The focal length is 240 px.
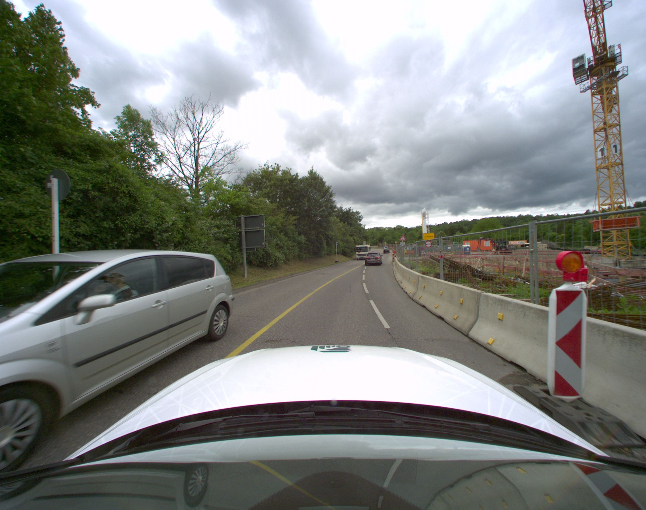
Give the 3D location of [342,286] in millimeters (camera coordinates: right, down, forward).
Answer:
(672, 1489, 11278)

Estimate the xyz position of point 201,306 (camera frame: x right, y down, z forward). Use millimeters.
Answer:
(-1972, 814, 3781)

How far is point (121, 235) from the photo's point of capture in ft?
24.7

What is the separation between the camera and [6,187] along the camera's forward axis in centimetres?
520

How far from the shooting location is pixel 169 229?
812cm

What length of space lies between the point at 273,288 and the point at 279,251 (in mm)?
10247

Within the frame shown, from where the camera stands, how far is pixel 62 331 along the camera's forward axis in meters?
2.04

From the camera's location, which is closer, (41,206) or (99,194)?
(41,206)

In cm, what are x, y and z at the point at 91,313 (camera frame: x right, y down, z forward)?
(-224, 56, 230)

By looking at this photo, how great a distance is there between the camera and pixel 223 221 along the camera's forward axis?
13.2 metres

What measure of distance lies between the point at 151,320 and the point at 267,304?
449 cm

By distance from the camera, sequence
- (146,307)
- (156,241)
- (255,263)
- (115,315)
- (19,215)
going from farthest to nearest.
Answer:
1. (255,263)
2. (156,241)
3. (19,215)
4. (146,307)
5. (115,315)

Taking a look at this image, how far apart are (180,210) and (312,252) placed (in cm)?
2097

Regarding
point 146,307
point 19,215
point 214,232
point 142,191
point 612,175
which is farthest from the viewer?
point 612,175

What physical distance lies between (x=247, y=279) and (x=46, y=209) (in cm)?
878

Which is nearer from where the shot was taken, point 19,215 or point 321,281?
point 19,215

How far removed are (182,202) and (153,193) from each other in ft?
5.55

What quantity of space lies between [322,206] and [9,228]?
2346cm

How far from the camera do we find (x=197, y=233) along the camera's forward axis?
10.6 meters

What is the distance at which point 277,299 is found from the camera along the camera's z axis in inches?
315

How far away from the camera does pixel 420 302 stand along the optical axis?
7.09 metres

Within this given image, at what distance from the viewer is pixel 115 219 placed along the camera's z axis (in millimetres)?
6997

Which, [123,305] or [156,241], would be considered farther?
[156,241]
